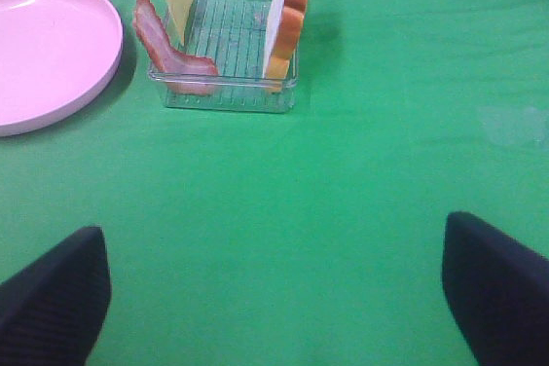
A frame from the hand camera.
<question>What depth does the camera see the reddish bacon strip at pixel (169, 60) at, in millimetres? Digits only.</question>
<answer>450</answer>
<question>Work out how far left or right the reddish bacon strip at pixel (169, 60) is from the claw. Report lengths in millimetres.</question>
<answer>left by 85</answer>
